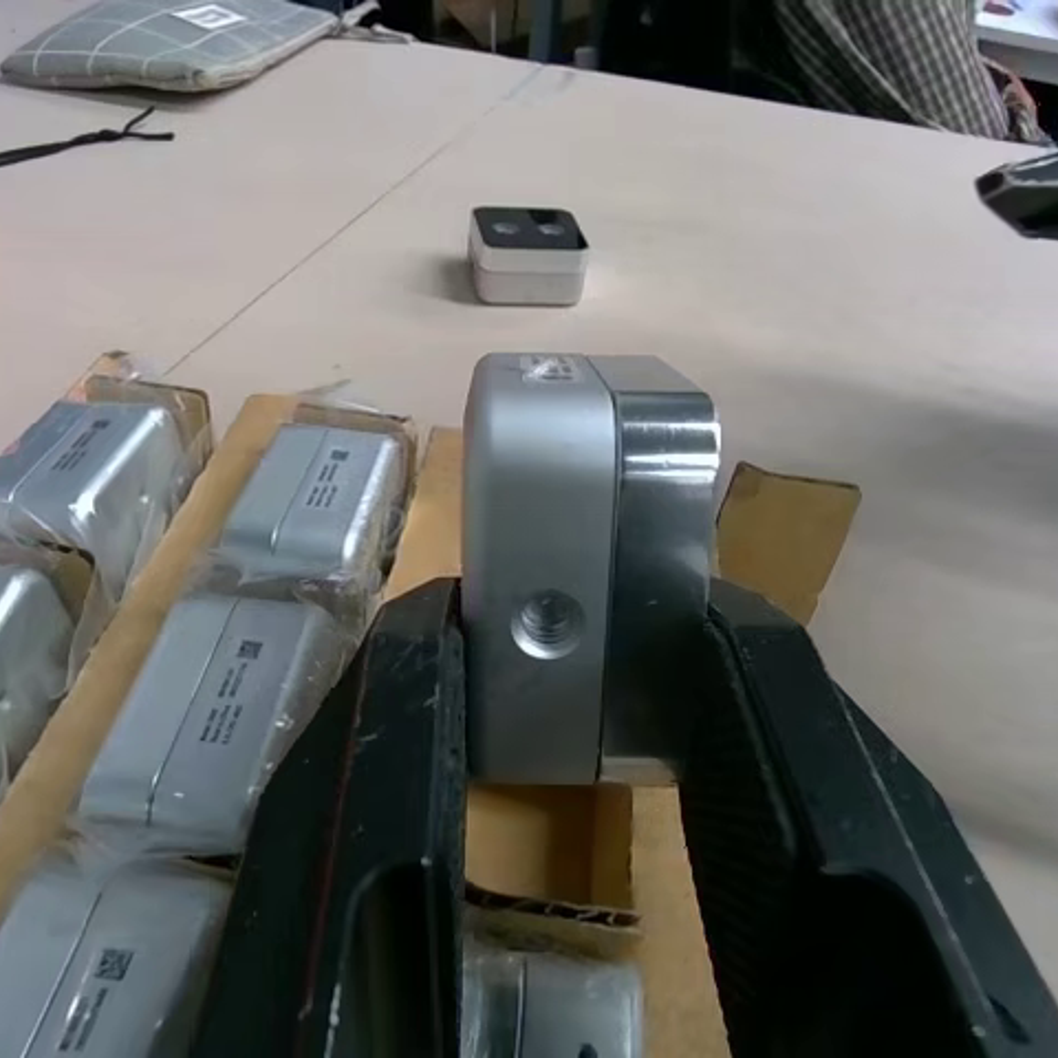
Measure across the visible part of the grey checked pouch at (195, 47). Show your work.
Actual size ≈ 16.9 cm
Edge pixels: (18, 47), (307, 47)
Size in pixels = 307 - 18 = 289 px
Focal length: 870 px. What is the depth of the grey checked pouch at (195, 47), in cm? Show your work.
Depth = focal length * actual size / size in pixels = 870 * 16.9 / 289 = 50.9 cm
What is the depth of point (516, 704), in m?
0.09
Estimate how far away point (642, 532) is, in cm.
8.0
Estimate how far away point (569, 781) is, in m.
0.09
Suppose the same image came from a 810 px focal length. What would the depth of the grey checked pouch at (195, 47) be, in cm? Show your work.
Depth = focal length * actual size / size in pixels = 810 * 16.9 / 289 = 47.4 cm
